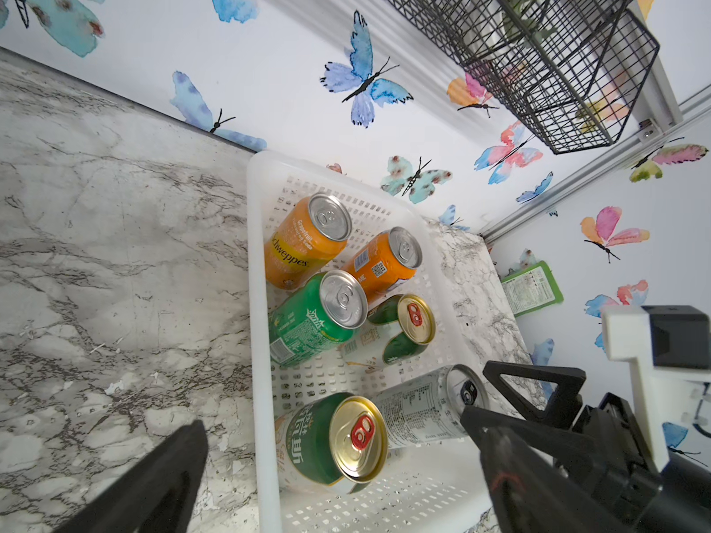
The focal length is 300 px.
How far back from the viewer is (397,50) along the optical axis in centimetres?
40.2

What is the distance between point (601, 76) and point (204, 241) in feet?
1.936

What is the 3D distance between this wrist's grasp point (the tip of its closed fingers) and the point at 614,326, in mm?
181

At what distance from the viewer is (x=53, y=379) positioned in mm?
215

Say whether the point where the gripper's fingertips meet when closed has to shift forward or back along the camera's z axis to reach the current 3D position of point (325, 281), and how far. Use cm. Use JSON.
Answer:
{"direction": "forward", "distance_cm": 16.8}

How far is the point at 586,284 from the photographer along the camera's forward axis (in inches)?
26.79

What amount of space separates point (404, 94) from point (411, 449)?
46.0cm

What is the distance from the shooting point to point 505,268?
82.7 centimetres

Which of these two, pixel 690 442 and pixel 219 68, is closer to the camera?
pixel 219 68

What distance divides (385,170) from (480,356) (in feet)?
1.217

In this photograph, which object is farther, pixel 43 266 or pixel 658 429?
pixel 43 266

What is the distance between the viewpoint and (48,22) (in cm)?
29.9

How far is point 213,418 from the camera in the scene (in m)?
0.268

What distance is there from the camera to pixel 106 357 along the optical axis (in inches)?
9.46

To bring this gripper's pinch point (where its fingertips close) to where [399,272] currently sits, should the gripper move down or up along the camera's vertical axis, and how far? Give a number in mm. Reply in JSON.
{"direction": "up", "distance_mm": 46}

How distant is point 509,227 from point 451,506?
0.695 metres

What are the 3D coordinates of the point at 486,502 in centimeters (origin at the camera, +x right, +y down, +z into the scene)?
(12.3, 21.0, 28.6)

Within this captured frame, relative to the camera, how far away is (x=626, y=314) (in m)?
0.181

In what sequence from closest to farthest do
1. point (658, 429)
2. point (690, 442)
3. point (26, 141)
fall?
point (658, 429) → point (26, 141) → point (690, 442)

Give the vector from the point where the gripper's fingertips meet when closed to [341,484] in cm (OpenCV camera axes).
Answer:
(-0.6, 8.6, 10.4)

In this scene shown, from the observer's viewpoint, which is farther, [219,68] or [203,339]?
[219,68]

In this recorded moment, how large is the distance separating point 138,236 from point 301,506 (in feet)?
0.957

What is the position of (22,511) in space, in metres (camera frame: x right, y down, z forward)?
(-0.216, 0.149, 0.181)

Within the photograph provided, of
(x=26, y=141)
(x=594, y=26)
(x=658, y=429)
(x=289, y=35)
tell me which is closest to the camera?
(x=658, y=429)

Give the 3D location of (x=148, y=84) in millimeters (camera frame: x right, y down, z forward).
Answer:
(-256, -210, 362)

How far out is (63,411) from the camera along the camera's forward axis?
0.211 meters

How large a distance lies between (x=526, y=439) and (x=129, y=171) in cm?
42.7
